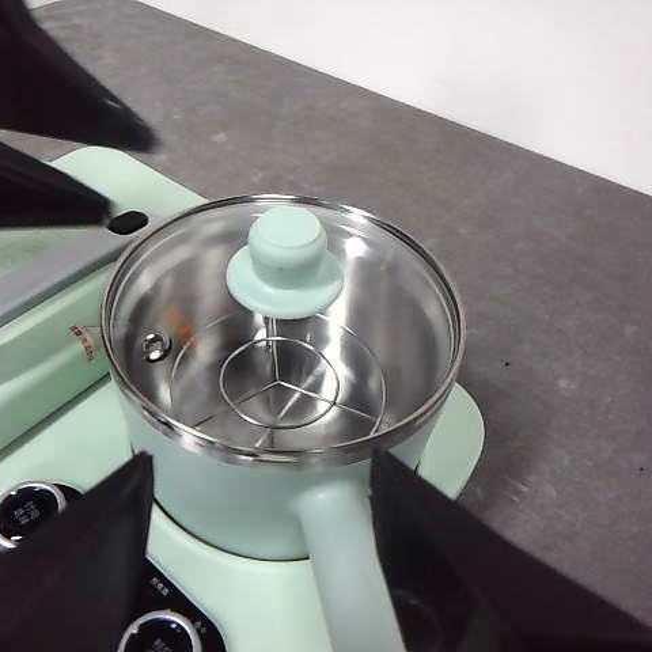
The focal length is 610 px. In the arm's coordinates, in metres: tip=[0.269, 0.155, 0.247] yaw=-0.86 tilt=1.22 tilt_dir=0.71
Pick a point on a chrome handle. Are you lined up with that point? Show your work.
Chrome handle: at (19, 288)
Where the gripper would land if it went straight down: below the image
Error right in the image ≈ -0.117 m
Error up in the image ≈ 0.161 m
Image right, in the arm's axes = (cos(yaw), sin(yaw)) = (cos(-0.86), sin(-0.86)) = (0.652, -0.758)
Image up, in the arm's axes = (-sin(yaw), cos(yaw)) = (0.758, 0.652)
Move = error right × image right + error up × image up = -0.117 × (0.652, -0.758) + 0.161 × (0.758, 0.652) = (0.046, 0.194) m
Goal = tip + move = (0.269, 0.155) + (0.046, 0.194) = (0.315, 0.349) m
Distance to move = √(0.046² + 0.194²) = 0.199 m
Lined up (within 0.02 m)? 0.199 ≥ 0.02, so no
